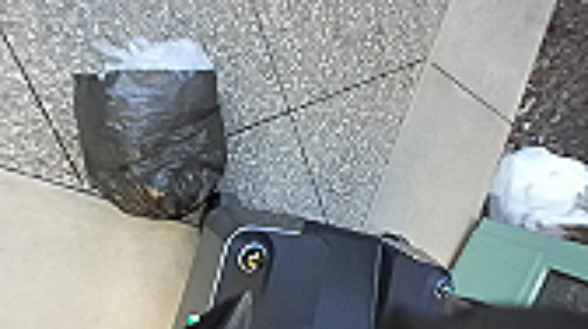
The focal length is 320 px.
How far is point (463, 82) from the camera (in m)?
1.188
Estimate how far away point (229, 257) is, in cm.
54.5
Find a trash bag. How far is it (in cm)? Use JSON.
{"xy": [148, 113], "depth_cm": 61.1}
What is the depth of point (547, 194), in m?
1.207
